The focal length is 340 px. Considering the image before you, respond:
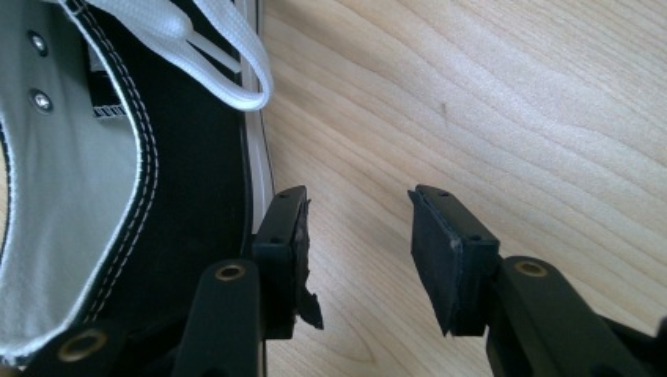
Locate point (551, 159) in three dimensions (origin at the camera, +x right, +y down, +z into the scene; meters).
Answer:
(0.085, -0.011, 0.132)

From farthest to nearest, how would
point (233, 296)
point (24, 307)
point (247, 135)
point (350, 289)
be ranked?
point (350, 289)
point (247, 135)
point (24, 307)
point (233, 296)

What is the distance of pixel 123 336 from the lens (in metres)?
0.055

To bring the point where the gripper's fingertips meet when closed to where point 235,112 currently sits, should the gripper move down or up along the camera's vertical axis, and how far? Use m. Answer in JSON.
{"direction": "up", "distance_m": 0.033}

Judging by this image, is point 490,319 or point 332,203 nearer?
point 490,319

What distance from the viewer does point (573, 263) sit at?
13.0 cm

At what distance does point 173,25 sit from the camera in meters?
0.090

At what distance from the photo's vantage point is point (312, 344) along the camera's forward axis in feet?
0.479

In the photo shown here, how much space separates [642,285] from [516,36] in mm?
105

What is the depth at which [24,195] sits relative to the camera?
0.099 meters

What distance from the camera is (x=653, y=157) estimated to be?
0.126 m

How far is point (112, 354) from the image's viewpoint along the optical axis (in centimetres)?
5.2

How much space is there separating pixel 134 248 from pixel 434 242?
0.246 ft

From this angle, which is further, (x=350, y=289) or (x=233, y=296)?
(x=350, y=289)

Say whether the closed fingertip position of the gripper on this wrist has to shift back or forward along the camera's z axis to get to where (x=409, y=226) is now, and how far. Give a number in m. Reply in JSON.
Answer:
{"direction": "forward", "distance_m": 0.028}

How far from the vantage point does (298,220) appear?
0.278 feet

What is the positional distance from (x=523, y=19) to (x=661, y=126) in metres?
0.065

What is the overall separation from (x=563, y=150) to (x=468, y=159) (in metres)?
0.036

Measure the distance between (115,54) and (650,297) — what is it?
194mm

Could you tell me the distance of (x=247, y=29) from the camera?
0.302 feet

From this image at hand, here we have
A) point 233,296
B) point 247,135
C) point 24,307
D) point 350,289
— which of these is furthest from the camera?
point 350,289

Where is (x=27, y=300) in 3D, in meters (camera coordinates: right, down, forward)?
(-0.079, 0.029, 0.088)

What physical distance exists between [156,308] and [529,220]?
0.436 ft

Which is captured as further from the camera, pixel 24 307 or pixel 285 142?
pixel 285 142

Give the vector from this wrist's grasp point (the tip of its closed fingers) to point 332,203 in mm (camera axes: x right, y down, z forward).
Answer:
(-9, 0, 34)

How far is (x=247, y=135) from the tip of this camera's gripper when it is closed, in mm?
48

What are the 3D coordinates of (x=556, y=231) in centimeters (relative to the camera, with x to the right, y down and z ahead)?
(8.6, 1.7, 13.1)
